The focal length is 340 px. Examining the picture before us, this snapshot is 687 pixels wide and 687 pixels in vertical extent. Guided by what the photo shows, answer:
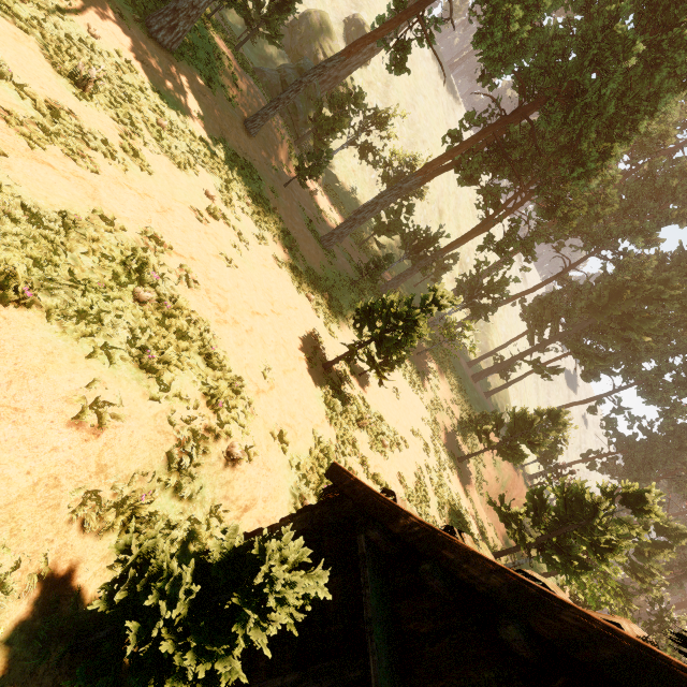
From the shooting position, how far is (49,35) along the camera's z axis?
9.48m

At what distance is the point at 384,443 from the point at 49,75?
1658 centimetres

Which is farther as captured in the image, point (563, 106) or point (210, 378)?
point (563, 106)

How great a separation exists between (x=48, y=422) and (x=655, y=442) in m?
59.7

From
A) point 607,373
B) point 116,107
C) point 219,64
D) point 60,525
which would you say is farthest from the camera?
point 607,373

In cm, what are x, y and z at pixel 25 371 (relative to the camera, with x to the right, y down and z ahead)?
(-426, 38, 459)

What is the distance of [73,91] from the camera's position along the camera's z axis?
366 inches

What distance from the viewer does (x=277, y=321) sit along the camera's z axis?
13.0 meters

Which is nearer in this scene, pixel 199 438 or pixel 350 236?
pixel 199 438

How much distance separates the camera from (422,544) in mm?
3957

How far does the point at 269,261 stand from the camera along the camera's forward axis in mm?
15984

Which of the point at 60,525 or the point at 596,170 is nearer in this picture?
the point at 60,525

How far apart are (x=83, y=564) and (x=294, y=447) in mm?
5519

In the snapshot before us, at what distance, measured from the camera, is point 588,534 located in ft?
50.4

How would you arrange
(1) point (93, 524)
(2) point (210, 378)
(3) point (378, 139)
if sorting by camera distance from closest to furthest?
(1) point (93, 524) < (2) point (210, 378) < (3) point (378, 139)

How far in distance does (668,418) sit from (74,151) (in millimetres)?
56271

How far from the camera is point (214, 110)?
16.6 meters

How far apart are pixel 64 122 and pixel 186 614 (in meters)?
10.4

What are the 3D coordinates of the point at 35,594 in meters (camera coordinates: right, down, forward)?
(-3.76, 3.06, 4.20)

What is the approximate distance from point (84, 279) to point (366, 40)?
19305mm

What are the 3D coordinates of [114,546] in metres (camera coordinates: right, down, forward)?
(-2.66, 2.36, 3.99)

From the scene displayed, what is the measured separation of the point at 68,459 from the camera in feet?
15.3

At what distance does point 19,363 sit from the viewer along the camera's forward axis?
4590mm
